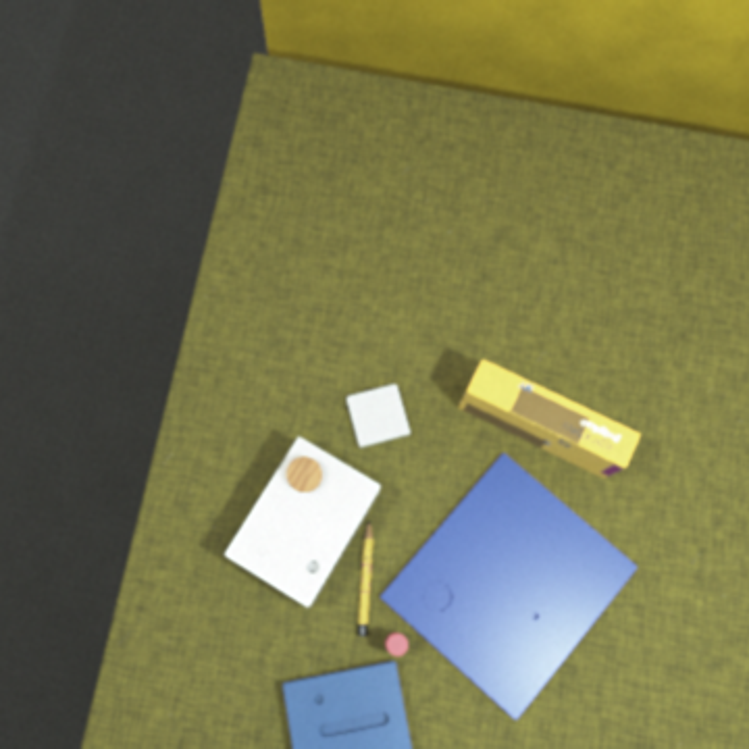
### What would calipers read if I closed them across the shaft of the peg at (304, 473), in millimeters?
38 mm

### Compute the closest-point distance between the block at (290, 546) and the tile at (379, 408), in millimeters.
32 mm

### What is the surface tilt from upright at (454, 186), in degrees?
90°

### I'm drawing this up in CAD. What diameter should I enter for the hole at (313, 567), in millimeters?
15 mm

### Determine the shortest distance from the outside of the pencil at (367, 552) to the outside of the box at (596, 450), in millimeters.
161 mm

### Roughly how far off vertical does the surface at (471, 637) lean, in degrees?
90°

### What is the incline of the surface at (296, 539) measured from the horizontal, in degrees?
0°

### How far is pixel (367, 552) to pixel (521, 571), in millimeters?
167 mm

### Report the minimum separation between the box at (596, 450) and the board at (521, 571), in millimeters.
25 mm

